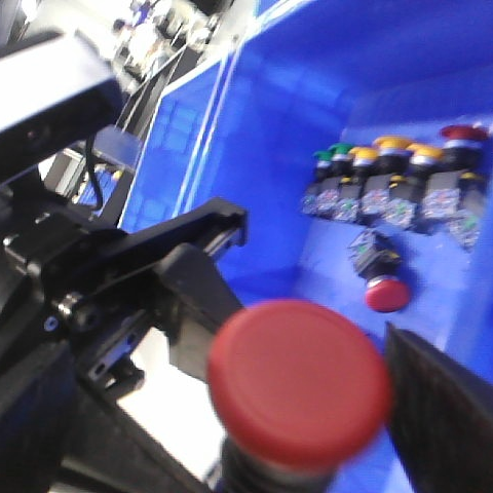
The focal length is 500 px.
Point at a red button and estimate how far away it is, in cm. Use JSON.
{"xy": [300, 385], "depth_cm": 10.3}
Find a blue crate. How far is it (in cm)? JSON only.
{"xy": [333, 71], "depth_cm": 55.6}
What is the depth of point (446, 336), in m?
0.197
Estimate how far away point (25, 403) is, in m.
0.090
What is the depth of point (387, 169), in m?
0.479
